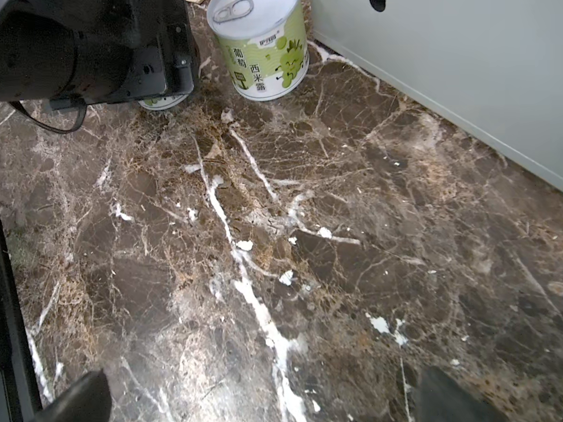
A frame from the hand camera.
quick check: the marble at (421,257) left or right of the tool tip That's right.
how far do the fingers have to go forward to get to the marble at (421,257)
Report lengths in cm. No need to be exact. It's 10 centimetres.
Is the green can at (254,14) still farther away than 9 centimetres along the line the tool tip is pointing? Return a boolean. True
What lateral and vertical jog brings the TCP onto the line toward the green can at (254,14)? Report lengths in cm. No need to be exact. It needs 0 centimetres to the left and 10 centimetres up.
